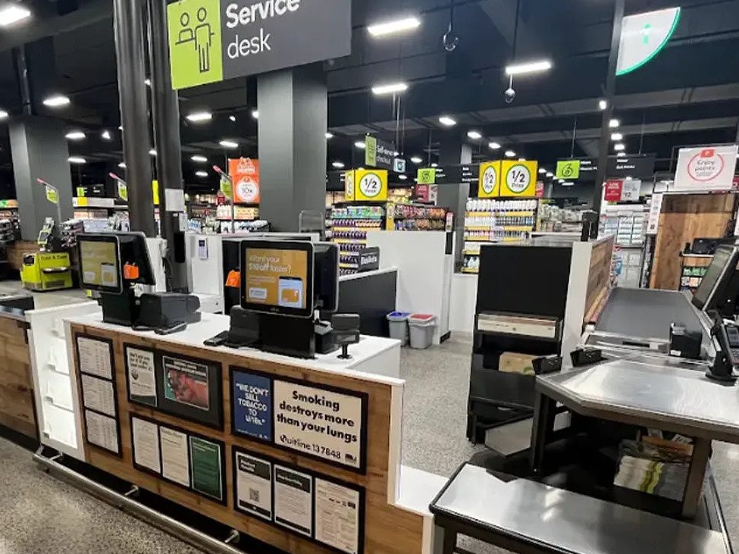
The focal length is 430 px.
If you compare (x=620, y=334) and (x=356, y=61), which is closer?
(x=620, y=334)

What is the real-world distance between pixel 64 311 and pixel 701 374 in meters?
3.33

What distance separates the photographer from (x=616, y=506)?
1.69 meters

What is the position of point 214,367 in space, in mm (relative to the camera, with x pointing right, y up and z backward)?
(-725, -419, -1900)

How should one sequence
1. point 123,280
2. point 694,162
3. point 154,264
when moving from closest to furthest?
point 123,280
point 154,264
point 694,162

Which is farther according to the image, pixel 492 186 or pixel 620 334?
pixel 492 186

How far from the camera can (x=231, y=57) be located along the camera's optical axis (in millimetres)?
2406

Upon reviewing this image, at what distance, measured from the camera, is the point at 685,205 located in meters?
9.28

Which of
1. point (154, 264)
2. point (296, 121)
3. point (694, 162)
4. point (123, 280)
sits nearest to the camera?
point (123, 280)

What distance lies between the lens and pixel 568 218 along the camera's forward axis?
14225mm

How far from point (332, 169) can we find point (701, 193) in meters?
14.4

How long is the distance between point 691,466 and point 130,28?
390 cm

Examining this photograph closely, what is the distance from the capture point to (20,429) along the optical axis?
9.04ft

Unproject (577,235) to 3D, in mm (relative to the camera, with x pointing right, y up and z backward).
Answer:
(2235, 459, -5112)

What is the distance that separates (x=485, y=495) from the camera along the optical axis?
1.68 m

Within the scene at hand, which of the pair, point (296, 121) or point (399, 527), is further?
point (296, 121)

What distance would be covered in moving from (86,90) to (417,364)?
35.9ft

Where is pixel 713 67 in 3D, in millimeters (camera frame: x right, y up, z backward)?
(5690, 3528, -8159)

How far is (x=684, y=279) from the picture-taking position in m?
8.51

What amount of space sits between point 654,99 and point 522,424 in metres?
10.1

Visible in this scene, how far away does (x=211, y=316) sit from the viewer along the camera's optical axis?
2.49 meters

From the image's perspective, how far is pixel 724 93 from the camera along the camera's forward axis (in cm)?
1002

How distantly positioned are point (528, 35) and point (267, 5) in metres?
6.89
